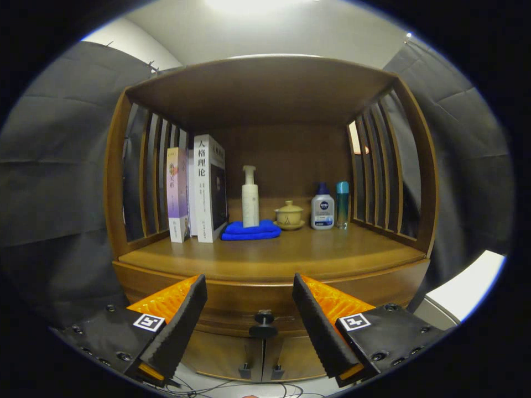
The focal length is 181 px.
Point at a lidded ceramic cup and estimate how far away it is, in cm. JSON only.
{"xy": [289, 215], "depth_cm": 45.5}
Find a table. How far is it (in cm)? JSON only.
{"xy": [277, 257], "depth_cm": 28.6}
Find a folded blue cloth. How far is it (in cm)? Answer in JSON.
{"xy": [250, 230], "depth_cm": 40.0}
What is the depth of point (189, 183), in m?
0.395
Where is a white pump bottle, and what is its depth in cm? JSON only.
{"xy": [250, 196], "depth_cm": 45.2}
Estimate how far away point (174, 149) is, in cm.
35.5
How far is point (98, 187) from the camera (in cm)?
60.0
